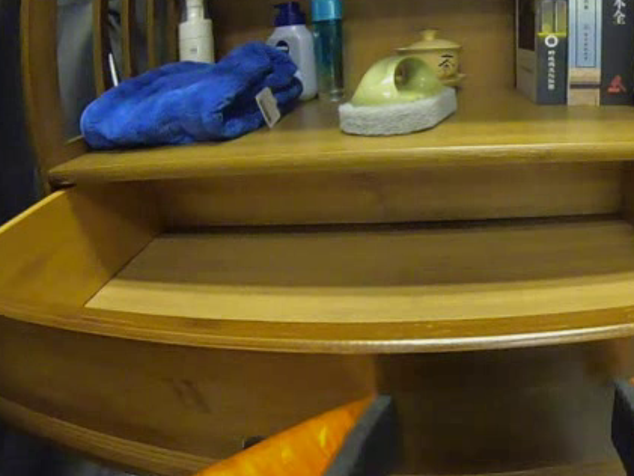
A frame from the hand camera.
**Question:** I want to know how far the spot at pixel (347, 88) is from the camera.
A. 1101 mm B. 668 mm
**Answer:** B. 668 mm

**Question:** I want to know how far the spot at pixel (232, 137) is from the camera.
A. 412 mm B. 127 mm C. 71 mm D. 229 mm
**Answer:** A. 412 mm

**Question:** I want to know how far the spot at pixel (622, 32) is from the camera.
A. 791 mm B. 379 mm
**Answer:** B. 379 mm

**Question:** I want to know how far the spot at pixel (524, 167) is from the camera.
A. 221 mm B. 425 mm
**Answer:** B. 425 mm

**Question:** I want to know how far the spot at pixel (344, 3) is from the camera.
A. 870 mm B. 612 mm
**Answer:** B. 612 mm

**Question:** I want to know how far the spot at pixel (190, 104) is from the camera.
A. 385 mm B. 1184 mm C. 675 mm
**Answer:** A. 385 mm

